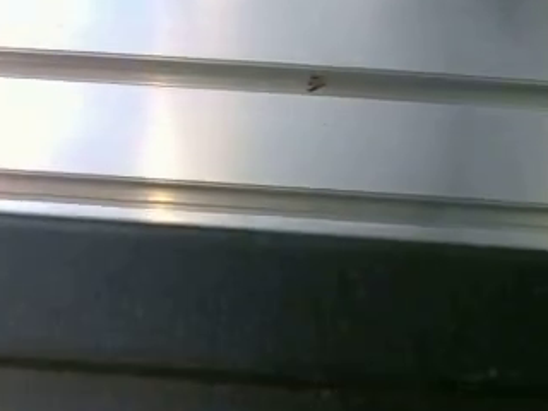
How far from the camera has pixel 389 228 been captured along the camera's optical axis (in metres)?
0.217

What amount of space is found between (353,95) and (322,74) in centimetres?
1.2

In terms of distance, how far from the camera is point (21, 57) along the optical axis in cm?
23.5

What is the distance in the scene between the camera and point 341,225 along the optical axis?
218 mm

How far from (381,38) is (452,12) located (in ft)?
0.083

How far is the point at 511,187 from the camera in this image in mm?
215

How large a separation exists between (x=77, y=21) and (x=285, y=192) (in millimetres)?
88

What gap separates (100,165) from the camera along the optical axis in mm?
225

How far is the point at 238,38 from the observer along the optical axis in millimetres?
230

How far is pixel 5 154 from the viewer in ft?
0.746

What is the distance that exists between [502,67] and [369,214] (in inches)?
2.57

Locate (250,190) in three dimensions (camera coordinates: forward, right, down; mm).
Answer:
(223, -7, -4)

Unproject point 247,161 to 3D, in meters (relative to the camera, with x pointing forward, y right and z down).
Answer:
(0.223, -0.008, -0.014)

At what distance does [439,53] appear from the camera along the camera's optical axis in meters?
0.225

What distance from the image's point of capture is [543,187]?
21.4 centimetres

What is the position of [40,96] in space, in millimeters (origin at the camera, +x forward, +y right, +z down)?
(231, -75, -34)

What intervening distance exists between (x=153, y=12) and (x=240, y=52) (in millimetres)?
31

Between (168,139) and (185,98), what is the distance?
0.048ft
